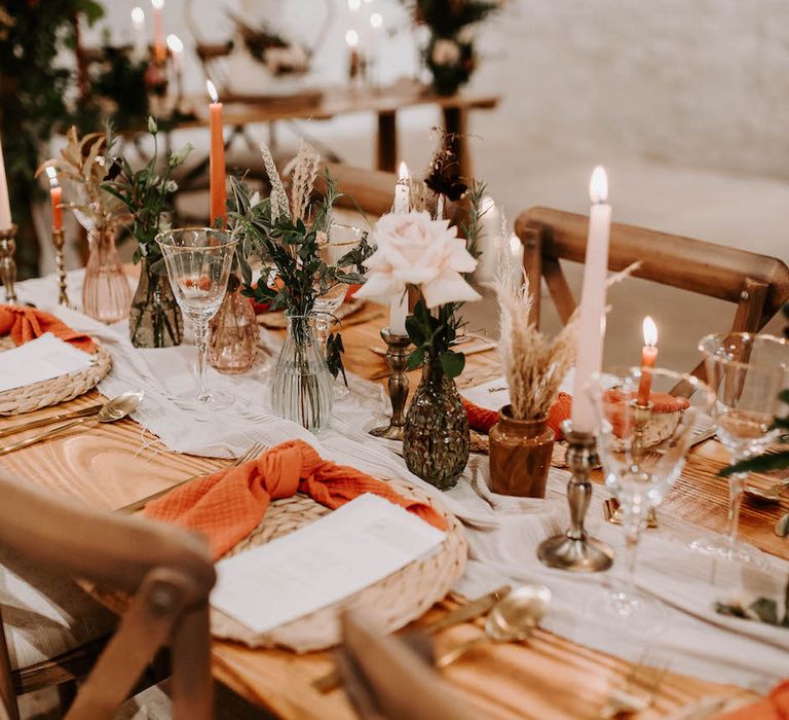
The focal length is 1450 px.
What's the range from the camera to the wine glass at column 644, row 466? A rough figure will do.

1.3 metres

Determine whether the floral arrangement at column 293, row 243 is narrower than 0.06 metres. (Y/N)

N

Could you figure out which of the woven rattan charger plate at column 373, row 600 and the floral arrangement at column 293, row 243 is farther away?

the floral arrangement

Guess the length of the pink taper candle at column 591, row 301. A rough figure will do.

0.2 metres

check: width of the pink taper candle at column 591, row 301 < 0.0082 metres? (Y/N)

N

